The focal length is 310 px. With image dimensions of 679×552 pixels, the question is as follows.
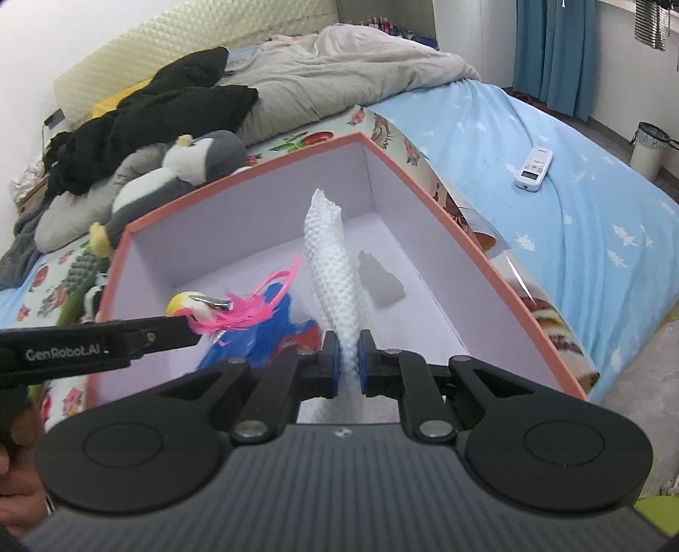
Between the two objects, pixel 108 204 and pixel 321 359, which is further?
pixel 108 204

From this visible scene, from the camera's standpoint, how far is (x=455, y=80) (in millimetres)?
752

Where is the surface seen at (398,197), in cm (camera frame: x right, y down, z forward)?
(5.3, -6.5, 30.8)

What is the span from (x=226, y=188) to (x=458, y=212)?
0.824 feet

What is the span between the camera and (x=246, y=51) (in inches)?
36.48

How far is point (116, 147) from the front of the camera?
22.67 inches

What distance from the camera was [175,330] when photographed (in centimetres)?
15.4

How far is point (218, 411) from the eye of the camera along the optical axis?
62 millimetres

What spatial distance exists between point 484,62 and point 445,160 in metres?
1.85

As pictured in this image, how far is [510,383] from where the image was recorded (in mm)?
71

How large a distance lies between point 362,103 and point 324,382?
716 millimetres

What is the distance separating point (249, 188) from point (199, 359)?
0.20m

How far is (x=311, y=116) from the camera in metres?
0.65

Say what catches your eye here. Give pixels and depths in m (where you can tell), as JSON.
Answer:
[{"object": "white waffle-textured cloth strip", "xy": [333, 263], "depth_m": 0.157}, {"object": "small clear wrapper", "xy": [380, 285]}]

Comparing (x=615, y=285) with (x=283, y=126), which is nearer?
(x=615, y=285)

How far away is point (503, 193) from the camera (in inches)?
15.94

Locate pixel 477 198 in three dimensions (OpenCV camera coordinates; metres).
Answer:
(0.185, -0.090, 0.408)
